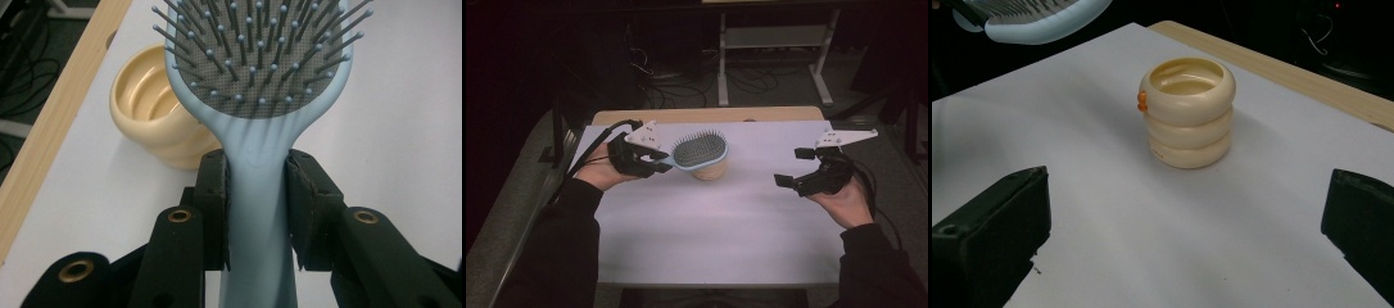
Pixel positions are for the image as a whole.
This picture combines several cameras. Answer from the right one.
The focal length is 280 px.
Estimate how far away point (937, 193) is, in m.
0.35
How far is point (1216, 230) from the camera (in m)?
0.27
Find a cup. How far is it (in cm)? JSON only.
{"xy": [1188, 114], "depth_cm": 26.9}
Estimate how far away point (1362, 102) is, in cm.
41.0
